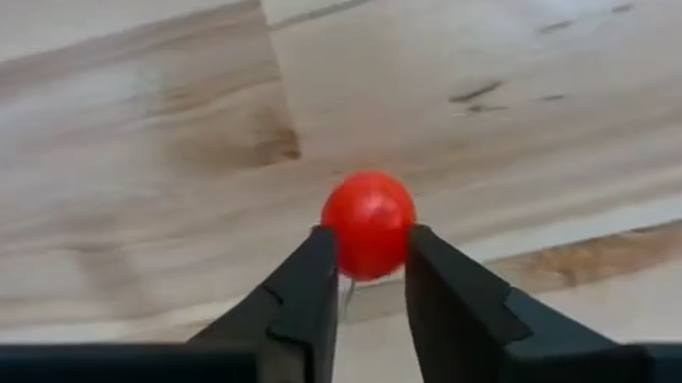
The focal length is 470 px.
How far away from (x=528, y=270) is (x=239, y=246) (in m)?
0.091

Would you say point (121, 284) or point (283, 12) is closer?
point (283, 12)

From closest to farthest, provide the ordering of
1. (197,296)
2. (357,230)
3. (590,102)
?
(357,230) → (590,102) → (197,296)

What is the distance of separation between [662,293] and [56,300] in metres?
0.196

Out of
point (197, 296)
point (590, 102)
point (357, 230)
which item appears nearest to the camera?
point (357, 230)

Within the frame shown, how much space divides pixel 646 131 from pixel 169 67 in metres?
0.135

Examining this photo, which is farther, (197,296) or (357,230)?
(197,296)

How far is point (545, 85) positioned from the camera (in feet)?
0.426

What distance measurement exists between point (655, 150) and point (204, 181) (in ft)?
0.432

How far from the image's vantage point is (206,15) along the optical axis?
0.121 metres

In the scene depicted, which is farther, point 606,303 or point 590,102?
point 606,303

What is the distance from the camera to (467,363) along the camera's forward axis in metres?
0.070

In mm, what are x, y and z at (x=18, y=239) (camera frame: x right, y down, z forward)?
(-98, 15, 142)

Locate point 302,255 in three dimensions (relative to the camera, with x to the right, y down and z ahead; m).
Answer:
(-0.007, 0.012, 0.088)

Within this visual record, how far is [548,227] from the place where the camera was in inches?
5.75

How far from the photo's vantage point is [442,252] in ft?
0.298

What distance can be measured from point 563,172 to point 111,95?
0.430ft

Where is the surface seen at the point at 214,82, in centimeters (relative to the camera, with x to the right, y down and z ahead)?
(-3.4, -3.0, 12.7)

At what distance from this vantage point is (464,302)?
71 mm

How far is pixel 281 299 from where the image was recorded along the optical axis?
70 millimetres

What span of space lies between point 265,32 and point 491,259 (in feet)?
0.315

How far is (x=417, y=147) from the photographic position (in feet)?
0.445

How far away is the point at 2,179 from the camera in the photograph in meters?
0.135
